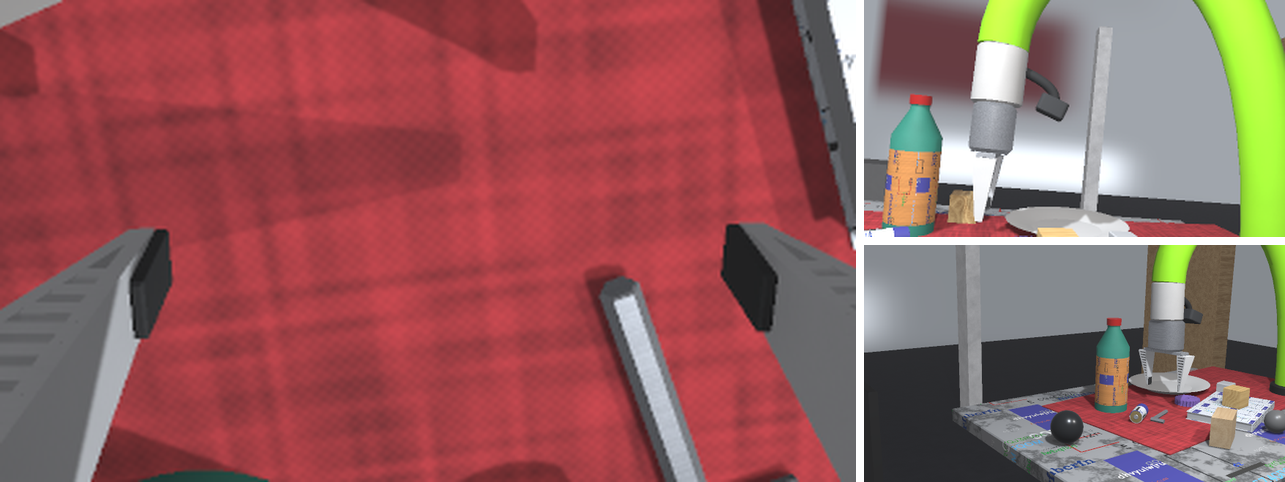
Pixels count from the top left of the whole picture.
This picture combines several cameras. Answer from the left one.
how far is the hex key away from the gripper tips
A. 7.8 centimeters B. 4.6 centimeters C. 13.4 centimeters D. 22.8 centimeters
A. 7.8 centimeters
